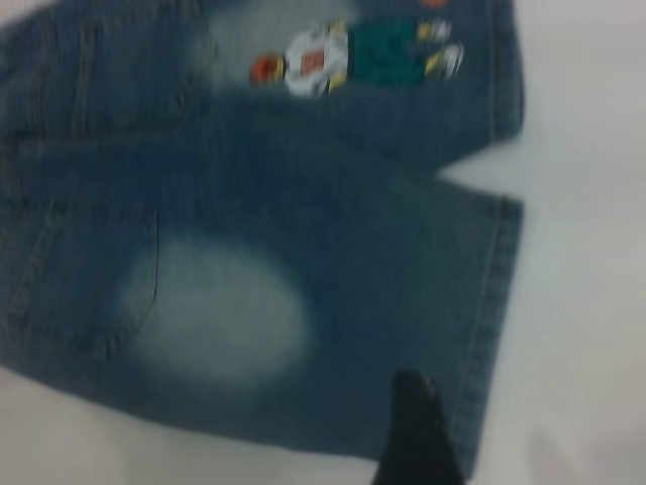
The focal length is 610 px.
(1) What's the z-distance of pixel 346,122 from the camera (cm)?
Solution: 45.8 centimeters, roughly.
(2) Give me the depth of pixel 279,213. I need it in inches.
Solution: Approximately 17.1 inches.
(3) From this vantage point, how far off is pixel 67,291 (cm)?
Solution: About 47.8 centimeters.
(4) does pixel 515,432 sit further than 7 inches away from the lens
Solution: yes
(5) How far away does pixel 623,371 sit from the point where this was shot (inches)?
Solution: It's roughly 14.0 inches from the lens.
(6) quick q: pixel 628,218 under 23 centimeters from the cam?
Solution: no
